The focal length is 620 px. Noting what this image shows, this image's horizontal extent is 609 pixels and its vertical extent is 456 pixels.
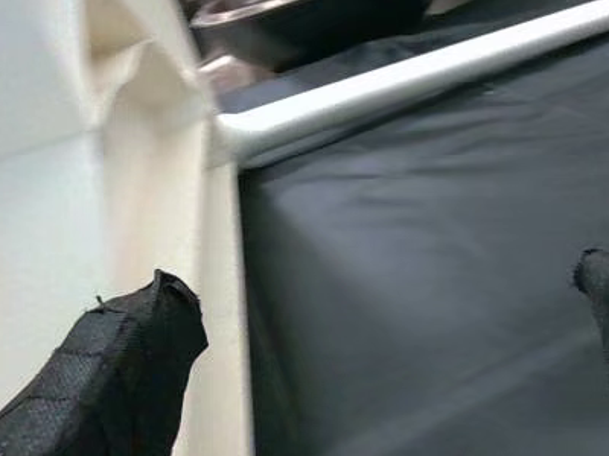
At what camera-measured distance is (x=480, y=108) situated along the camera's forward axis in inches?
22.07

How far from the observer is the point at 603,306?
0.313 feet

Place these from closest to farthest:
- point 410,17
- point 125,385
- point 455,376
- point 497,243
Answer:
1. point 125,385
2. point 455,376
3. point 497,243
4. point 410,17

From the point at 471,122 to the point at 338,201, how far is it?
0.149 m

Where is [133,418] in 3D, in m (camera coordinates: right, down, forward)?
(-0.021, 0.024, 0.078)

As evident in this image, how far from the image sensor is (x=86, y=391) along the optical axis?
0.230 feet

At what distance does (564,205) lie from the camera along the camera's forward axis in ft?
1.253

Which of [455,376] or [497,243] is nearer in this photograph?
[455,376]

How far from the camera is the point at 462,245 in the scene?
0.381m

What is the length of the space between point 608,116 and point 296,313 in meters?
0.295

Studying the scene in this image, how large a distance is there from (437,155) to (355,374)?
248mm

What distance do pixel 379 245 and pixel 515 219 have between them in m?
0.090

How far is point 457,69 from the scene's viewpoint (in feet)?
2.031

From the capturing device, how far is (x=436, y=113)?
0.584 m

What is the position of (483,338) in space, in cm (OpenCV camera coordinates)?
(8.9, 5.5, 30.4)

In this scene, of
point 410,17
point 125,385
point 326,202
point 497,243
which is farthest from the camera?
point 410,17

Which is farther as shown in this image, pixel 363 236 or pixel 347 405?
pixel 363 236

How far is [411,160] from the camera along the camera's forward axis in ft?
1.678

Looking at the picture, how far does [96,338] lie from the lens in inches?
3.12

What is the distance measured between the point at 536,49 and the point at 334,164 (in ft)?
0.839

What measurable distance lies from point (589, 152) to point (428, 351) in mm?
220

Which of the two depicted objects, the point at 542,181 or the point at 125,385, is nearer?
the point at 125,385

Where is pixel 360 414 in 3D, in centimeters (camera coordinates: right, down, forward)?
(2.6, 8.7, 28.8)
